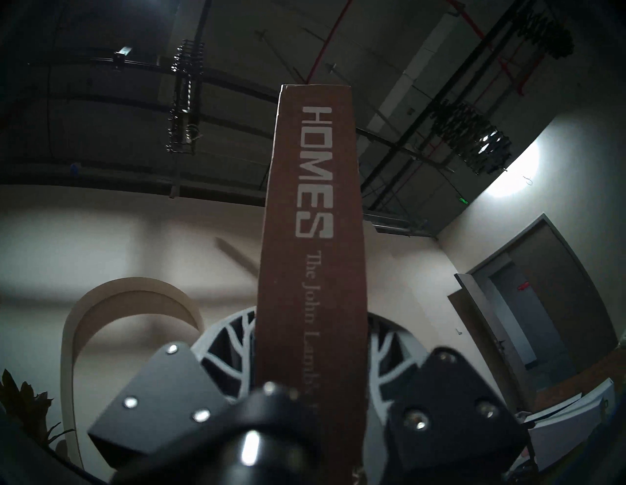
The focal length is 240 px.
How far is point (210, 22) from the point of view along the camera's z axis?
244.9cm

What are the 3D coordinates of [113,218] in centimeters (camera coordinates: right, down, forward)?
(-141.4, -18.3, 154.1)

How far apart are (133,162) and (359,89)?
12.596 feet

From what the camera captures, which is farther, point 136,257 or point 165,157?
point 165,157

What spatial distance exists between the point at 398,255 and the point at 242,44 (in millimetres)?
3630

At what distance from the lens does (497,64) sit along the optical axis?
3.51 metres

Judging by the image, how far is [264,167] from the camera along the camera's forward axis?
4115 mm

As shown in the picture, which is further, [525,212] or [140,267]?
[525,212]

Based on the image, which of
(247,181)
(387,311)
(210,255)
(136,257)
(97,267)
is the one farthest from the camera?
(247,181)

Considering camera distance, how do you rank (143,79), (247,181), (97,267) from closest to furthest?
(97,267) < (143,79) < (247,181)

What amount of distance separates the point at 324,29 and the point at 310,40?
0.26 m

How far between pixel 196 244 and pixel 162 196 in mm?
557

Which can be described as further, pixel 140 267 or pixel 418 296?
pixel 418 296

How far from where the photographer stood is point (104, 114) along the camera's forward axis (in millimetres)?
2567

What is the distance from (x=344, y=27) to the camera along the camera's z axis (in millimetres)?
3017

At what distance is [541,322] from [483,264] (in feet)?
7.32

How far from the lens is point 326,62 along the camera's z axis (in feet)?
11.13

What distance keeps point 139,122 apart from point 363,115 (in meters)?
3.66

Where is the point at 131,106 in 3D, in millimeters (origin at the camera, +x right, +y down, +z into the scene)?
(-2341, -1804, 2673)

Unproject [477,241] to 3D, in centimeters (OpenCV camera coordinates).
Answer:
(265.7, -3.5, 354.4)

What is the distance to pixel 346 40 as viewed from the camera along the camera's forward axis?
10.431 feet

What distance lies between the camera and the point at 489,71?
3.62m

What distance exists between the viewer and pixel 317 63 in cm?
331.5
